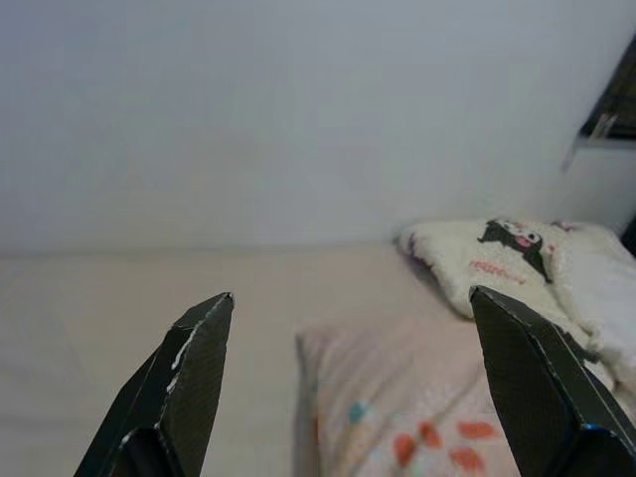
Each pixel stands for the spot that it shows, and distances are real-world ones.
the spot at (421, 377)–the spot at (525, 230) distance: 71.4 centimeters
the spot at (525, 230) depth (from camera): 106.2 centimeters
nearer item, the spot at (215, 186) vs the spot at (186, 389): The spot at (186, 389)
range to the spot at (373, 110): 85.1 centimeters
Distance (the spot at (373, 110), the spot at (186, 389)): 83.9 centimeters
